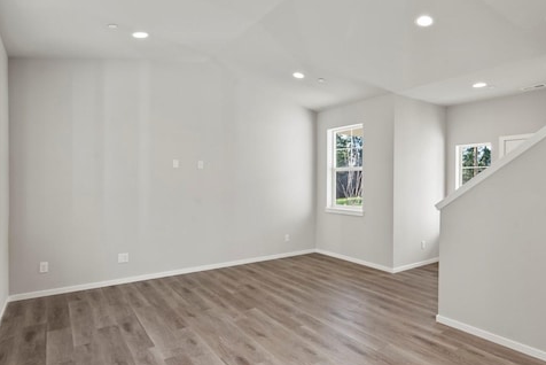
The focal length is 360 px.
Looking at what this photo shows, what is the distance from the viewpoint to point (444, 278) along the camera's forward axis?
3069 mm

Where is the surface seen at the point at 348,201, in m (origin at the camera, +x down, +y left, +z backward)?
(0.32, -1.25, -5.80)

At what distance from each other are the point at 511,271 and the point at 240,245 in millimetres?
3626

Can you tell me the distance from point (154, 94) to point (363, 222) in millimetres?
3405

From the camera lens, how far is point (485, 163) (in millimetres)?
5056

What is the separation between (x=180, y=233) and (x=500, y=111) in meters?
4.69

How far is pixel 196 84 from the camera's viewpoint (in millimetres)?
4961

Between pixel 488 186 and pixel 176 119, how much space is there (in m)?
3.75

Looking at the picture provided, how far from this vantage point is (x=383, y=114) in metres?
4.95

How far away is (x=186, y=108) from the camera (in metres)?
4.91

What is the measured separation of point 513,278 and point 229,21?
324 centimetres

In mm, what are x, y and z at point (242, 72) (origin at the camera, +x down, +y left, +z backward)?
(-1542, 418, -5065)

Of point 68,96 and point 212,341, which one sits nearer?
point 212,341

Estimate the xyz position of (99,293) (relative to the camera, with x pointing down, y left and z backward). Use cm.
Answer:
(125, 194, -410)

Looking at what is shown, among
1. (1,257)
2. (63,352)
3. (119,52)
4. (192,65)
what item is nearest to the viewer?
(63,352)

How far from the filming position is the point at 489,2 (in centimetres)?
261

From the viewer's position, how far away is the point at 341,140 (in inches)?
234

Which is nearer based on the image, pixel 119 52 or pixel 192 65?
pixel 119 52

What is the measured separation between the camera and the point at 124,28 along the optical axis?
11.2 feet

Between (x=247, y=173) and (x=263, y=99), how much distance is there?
47.1 inches

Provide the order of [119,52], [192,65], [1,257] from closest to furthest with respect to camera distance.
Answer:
1. [1,257]
2. [119,52]
3. [192,65]

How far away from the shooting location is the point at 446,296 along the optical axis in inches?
120
